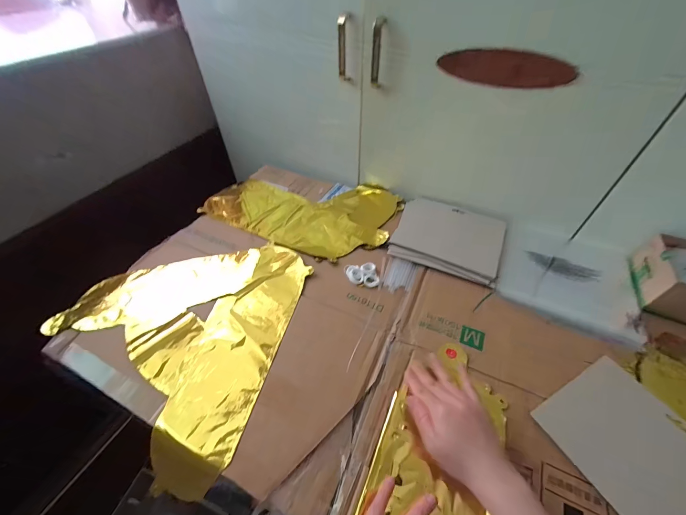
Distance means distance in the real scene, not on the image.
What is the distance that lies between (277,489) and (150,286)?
380 mm

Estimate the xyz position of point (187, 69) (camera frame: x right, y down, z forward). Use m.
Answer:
(-0.540, -0.650, 1.020)

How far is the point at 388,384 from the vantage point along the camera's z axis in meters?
0.40

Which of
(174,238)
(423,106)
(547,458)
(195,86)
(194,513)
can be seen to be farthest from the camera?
(195,86)

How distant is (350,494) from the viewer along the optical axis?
329 mm

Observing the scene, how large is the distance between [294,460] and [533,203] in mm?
643

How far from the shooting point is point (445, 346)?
433 millimetres

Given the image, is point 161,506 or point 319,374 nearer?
point 319,374

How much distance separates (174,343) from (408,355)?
1.136 ft

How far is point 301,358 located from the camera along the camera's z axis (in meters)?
0.43

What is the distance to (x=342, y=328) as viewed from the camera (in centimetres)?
45.5

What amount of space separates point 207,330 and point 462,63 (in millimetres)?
580

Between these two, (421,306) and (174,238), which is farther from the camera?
(174,238)

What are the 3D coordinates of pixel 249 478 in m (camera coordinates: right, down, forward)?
(-0.106, 0.253, 0.335)

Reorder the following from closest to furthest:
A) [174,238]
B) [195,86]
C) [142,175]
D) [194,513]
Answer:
[174,238] < [194,513] < [142,175] < [195,86]

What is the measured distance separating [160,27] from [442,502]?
127.7 centimetres

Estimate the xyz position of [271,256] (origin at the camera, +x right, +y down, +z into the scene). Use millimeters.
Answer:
(-134, -1, 552)

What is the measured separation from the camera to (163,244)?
0.57 m

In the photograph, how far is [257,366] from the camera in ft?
1.37

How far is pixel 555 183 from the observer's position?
584 millimetres

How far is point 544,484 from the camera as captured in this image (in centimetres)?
33.0

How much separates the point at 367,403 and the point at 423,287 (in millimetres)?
213

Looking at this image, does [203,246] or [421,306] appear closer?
[421,306]
